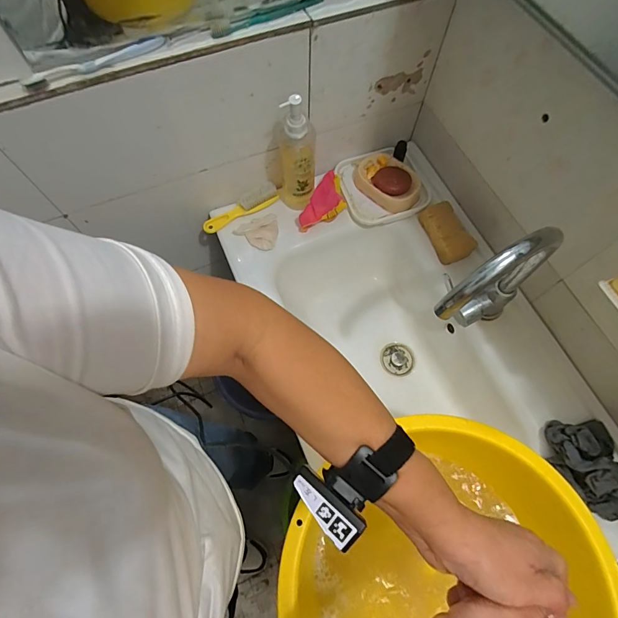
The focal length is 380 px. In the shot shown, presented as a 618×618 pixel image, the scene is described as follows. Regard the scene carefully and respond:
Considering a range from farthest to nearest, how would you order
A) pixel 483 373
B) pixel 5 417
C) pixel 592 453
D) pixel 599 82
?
pixel 483 373, pixel 592 453, pixel 599 82, pixel 5 417

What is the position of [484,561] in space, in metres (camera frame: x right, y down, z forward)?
(0.128, 0.184, 0.274)

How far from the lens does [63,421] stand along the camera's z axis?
7.04 inches

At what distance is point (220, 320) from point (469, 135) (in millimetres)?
626

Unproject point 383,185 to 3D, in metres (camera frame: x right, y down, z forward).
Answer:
(0.151, -0.250, 0.757)

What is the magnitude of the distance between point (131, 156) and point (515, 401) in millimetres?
765

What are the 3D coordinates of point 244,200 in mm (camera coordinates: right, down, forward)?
(-127, -214, 742)

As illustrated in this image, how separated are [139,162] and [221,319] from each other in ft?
1.58

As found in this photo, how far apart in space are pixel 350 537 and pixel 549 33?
0.61 meters

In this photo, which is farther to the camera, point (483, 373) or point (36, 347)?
point (483, 373)

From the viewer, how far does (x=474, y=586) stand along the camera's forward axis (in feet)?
0.91

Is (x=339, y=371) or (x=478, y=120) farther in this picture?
(x=478, y=120)

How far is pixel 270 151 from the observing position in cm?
70.4

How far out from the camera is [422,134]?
817 mm

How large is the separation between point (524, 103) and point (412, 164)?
268 millimetres

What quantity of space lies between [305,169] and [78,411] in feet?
1.89

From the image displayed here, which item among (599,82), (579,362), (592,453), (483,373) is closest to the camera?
(599,82)

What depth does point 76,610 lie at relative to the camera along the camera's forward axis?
0.17 m

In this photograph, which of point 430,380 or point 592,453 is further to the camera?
point 430,380

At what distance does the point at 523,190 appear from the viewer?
1.971ft

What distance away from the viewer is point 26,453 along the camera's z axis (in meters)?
0.16

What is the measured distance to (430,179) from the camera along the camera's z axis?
2.774ft

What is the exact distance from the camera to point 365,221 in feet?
2.50
